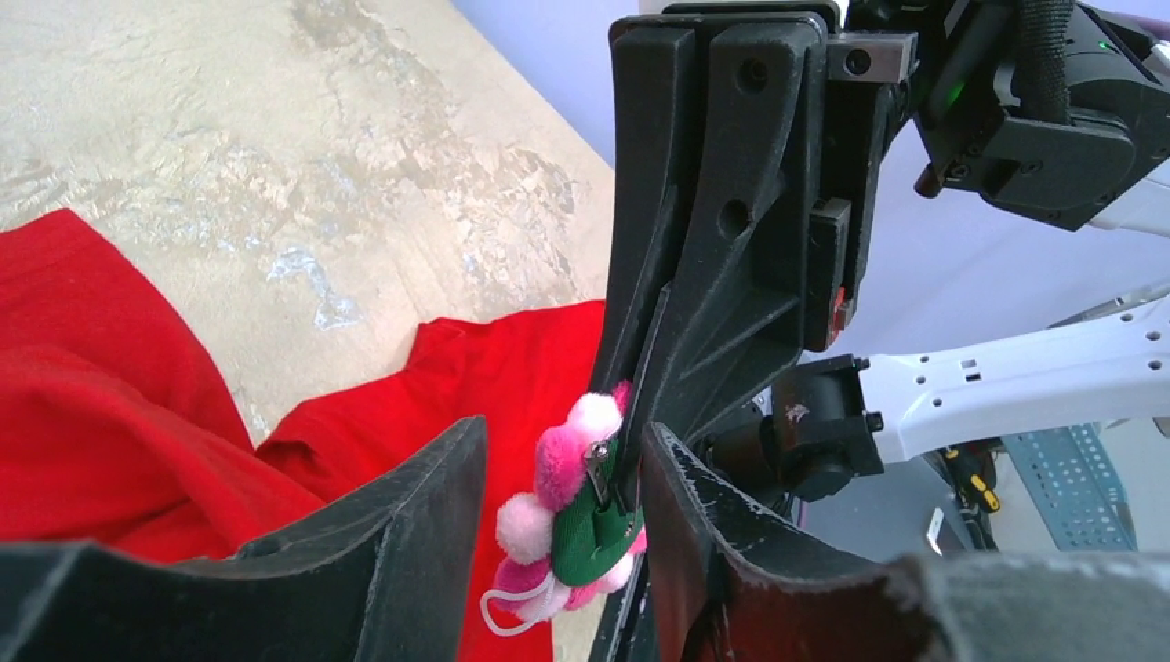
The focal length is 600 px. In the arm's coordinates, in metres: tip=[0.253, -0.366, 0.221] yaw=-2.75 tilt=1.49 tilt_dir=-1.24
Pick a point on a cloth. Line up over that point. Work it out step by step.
Cloth: pixel (135, 472)
Spot straight below the gripper: (563, 431)
Error right in the picture: about -0.084 m
Error up in the picture: about 0.024 m, after correcting for the viewing angle (in raw pixels, the point is below the landing spot)
Picture right, in the arm's axes = (cos(yaw), sin(yaw)) = (cos(-2.75), sin(-2.75)) = (-0.924, -0.382)
Picture up, in the arm's axes = (-sin(yaw), cos(yaw)) = (0.382, -0.924)
Move = error right * picture right + error up * picture up = -0.084 * (-0.924, -0.382) + 0.024 * (0.382, -0.924) = (0.087, 0.010) m
Goal = tip + move = (0.253, -0.366) + (0.087, 0.010) = (0.340, -0.356) m
Length of the move = sqrt(0.087^2 + 0.010^2) = 0.088 m
Lined up to begin with (within 0.02 m)? 0.088 >= 0.02, so no
